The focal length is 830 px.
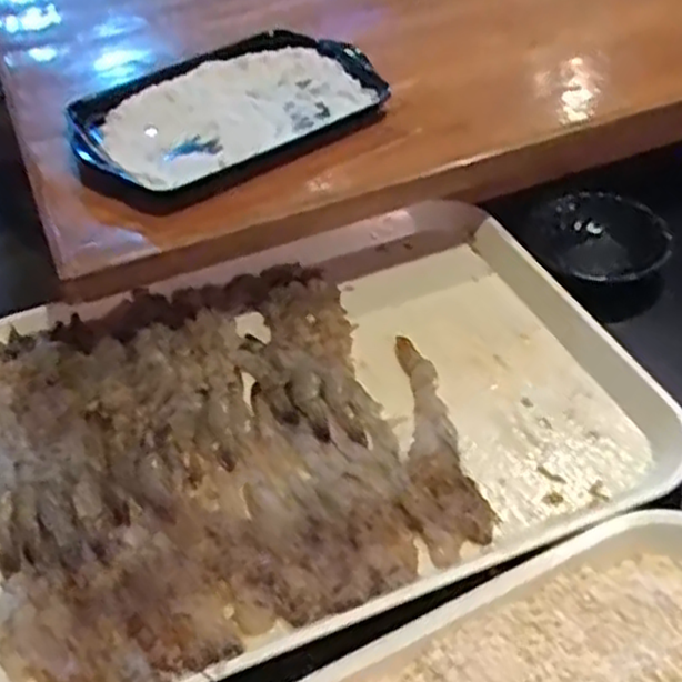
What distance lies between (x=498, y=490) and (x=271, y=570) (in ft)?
0.390

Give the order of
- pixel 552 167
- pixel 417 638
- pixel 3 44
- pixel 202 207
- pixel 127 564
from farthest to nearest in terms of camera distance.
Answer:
1. pixel 3 44
2. pixel 552 167
3. pixel 202 207
4. pixel 127 564
5. pixel 417 638

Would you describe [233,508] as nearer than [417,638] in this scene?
No

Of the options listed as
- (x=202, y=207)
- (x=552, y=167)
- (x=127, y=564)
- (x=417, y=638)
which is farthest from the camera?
(x=552, y=167)

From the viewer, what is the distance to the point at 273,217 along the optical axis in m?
0.476

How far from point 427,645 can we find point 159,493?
151 mm

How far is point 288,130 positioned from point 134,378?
18.5cm

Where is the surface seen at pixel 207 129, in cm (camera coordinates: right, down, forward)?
(-8.4, -13.2, 52.1)

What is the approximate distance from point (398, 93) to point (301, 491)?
0.287 meters

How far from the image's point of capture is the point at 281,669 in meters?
0.334

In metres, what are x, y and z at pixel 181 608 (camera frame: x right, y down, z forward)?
(-0.070, 0.117, 0.361)

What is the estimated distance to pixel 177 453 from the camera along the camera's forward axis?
1.387 feet

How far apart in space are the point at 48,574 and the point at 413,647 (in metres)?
0.170

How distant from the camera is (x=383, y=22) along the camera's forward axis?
64.5 cm

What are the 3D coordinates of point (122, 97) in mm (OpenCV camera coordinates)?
(-148, -165, 563)

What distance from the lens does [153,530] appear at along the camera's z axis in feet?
1.286

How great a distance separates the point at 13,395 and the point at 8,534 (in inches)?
3.90

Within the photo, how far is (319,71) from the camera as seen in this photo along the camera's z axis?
580 millimetres

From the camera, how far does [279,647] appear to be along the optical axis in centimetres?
33.6

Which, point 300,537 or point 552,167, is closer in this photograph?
point 300,537

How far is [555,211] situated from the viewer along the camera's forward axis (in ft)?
1.813

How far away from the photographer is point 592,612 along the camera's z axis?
350 mm

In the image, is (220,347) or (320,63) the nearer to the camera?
(220,347)
